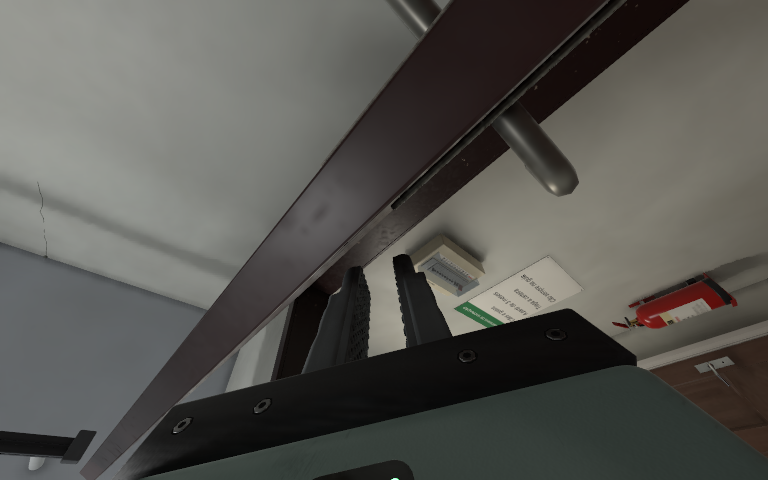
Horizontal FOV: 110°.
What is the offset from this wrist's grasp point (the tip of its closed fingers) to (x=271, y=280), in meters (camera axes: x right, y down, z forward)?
(-0.067, 0.000, -0.017)

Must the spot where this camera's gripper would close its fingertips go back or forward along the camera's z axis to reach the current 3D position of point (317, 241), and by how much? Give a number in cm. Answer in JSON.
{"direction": "back", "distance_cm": 3.9}

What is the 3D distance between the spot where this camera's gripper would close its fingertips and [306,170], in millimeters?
901

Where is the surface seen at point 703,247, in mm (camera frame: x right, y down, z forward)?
(1611, 38, 1375)

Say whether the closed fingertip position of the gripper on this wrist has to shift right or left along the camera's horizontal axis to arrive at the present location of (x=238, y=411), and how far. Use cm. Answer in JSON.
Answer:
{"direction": "left", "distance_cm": 3.4}

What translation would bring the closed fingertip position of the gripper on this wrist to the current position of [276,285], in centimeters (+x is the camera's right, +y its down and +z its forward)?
(-6.4, 0.3, -1.7)

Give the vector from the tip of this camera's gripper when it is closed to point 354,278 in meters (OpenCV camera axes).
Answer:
(-0.016, -0.002, -0.023)

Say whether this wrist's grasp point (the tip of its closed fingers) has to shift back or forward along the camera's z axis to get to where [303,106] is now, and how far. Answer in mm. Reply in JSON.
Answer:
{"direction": "forward", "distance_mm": 663}

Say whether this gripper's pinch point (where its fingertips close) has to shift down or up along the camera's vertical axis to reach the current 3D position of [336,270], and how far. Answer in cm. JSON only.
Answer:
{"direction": "down", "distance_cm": 11.4}

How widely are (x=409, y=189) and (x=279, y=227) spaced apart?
7.4 centimetres

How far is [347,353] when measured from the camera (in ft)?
0.317

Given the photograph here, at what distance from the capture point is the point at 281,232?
15.1 cm

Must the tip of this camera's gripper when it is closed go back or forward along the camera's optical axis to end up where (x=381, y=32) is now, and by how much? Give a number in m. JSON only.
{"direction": "forward", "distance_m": 0.547}

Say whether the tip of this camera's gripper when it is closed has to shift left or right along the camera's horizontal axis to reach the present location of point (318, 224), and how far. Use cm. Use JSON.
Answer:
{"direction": "left", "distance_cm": 3.2}

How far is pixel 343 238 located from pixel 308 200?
0.026 meters

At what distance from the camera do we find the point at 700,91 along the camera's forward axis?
2.848ft

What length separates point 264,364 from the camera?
115.1 cm

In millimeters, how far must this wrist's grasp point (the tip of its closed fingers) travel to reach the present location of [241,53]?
871

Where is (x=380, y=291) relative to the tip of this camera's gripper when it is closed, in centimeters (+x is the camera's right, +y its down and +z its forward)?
(-1.8, 25.9, 132.1)

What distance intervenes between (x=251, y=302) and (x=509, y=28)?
0.193 meters
